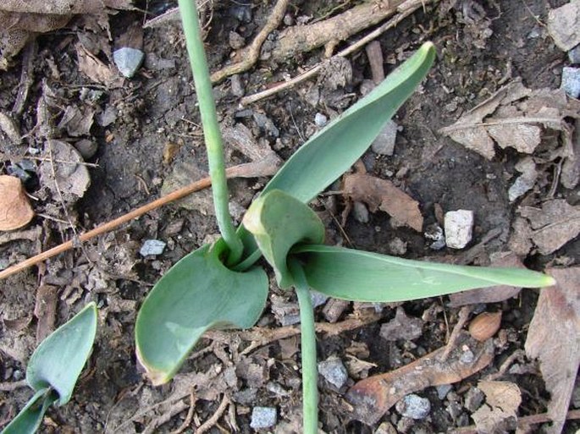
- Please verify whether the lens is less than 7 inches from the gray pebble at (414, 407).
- nope
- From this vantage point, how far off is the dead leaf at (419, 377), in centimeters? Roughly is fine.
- about 43 centimeters
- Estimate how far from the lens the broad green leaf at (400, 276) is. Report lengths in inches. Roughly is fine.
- about 14 inches
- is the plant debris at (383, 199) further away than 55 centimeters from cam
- nope
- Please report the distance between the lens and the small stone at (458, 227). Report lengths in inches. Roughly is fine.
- about 17 inches
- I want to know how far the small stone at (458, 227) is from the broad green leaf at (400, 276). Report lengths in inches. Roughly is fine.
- about 3 inches
